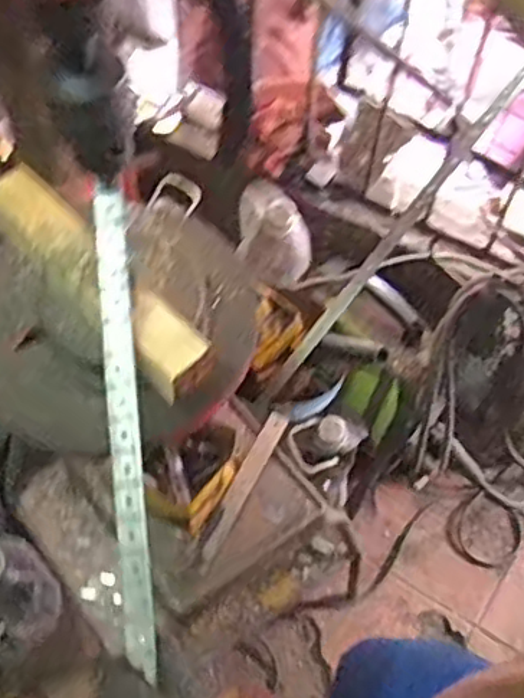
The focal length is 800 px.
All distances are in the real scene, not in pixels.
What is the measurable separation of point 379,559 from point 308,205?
651 millimetres

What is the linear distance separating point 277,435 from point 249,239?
1.280ft

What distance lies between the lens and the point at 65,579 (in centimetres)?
119.4

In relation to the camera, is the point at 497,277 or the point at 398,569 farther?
the point at 398,569

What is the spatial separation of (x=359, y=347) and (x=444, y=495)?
475 mm

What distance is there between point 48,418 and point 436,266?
79.3 cm

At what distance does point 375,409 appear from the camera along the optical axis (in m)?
1.263

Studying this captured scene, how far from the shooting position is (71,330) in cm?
59.1

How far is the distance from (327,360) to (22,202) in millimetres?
656

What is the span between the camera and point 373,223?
4.377 ft

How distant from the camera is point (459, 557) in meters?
1.455

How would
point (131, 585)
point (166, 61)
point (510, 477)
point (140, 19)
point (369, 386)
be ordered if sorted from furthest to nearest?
point (510, 477) → point (166, 61) → point (369, 386) → point (140, 19) → point (131, 585)

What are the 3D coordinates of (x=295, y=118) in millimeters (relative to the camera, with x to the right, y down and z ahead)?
(52, -350, 1257)

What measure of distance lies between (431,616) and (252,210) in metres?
0.771

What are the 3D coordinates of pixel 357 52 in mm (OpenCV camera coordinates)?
(149, -458, 1289)

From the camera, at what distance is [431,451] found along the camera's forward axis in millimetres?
1298

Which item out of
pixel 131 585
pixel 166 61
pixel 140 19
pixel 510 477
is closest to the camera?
pixel 131 585

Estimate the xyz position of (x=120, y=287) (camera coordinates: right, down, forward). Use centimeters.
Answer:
(-9.5, -4.1, 54.4)

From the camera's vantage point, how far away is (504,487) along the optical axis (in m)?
1.569

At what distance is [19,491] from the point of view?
47.86 inches

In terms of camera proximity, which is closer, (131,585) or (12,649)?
(131,585)

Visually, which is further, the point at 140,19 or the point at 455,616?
the point at 455,616

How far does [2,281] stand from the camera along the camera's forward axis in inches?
26.72
